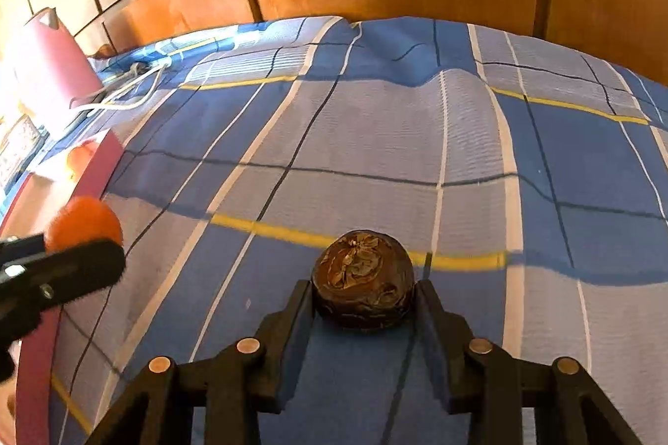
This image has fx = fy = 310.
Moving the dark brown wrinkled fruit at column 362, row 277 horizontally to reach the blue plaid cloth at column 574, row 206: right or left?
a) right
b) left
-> a
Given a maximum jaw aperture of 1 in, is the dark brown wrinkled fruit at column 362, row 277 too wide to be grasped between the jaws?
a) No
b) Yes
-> b
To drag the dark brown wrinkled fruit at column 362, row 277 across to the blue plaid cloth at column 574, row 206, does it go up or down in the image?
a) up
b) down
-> a
